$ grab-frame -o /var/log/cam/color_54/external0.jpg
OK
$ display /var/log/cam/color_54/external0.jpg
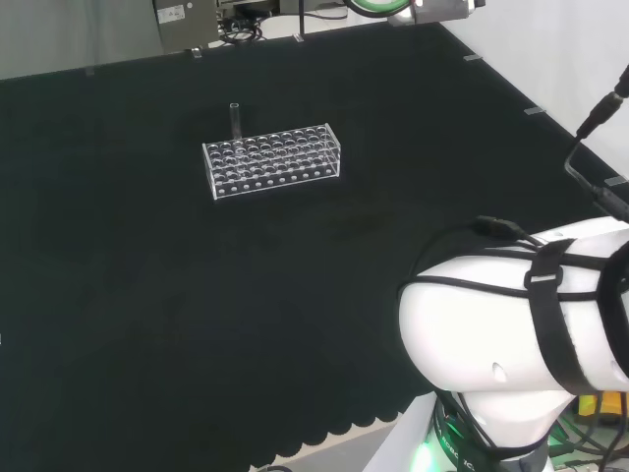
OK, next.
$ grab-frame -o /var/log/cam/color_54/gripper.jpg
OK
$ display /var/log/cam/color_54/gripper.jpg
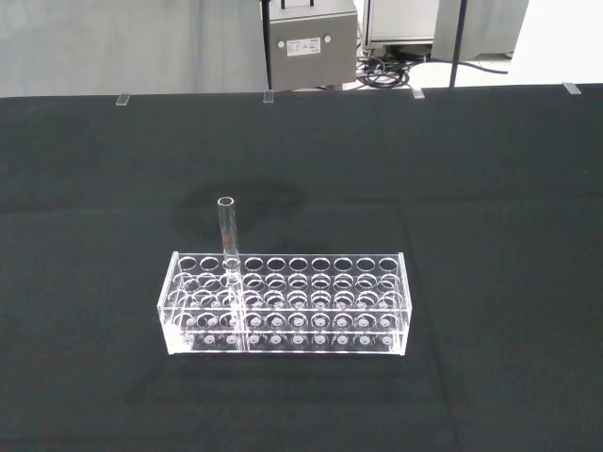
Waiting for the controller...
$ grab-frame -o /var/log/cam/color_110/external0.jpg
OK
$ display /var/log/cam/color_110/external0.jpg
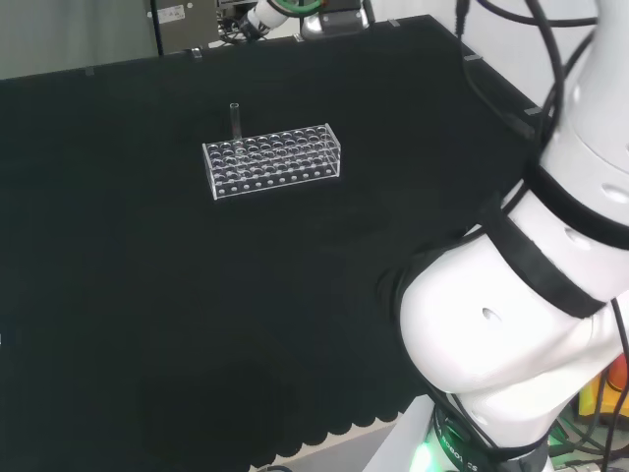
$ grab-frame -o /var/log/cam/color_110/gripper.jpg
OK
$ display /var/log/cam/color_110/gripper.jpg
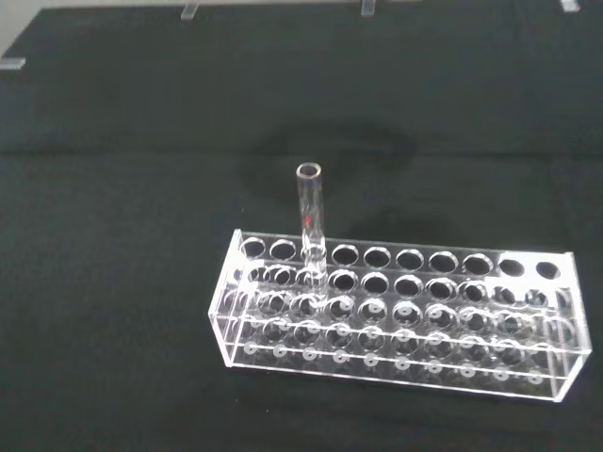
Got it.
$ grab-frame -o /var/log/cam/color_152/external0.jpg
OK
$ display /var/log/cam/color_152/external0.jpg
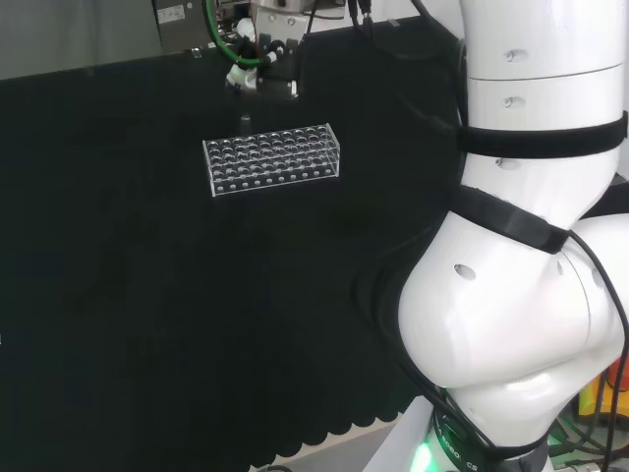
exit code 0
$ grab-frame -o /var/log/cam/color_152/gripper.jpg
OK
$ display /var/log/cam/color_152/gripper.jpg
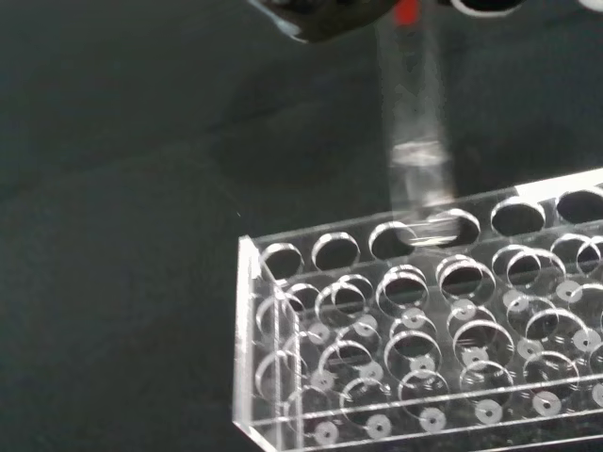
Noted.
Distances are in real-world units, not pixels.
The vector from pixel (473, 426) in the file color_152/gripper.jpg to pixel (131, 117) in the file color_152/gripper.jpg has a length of 0.329 m.
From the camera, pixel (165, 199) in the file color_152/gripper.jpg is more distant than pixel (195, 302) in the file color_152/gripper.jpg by 0.055 m.
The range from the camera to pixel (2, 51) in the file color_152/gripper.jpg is 0.555 m.
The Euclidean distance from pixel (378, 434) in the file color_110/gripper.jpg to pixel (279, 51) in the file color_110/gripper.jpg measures 0.524 m.
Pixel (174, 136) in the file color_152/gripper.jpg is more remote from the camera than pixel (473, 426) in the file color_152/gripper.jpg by 0.174 m.
